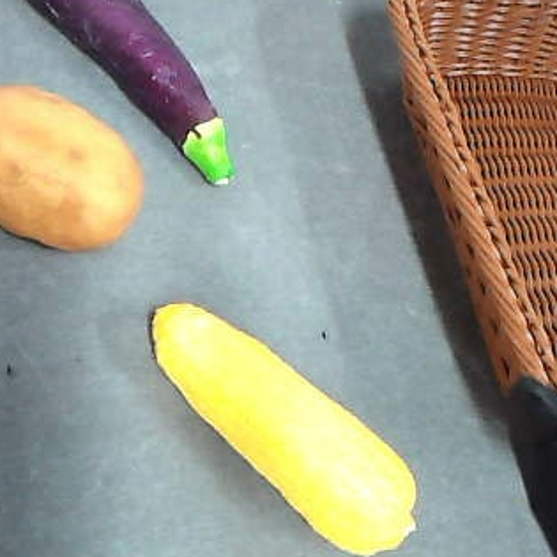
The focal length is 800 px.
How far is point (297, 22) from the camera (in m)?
0.495
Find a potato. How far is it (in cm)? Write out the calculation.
Position in the image: (25, 156)
Opposite edges: (2, 225), (76, 104)
Size in the image = sqrt((76 - 2)^2 + (225 - 104)^2) = 142 px
True size: about 6.1 cm
Distance = focal length * true size / size in the image = 800 * 6.1 / 142 = 34.4 cm
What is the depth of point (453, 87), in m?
0.494
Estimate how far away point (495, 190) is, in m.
0.458
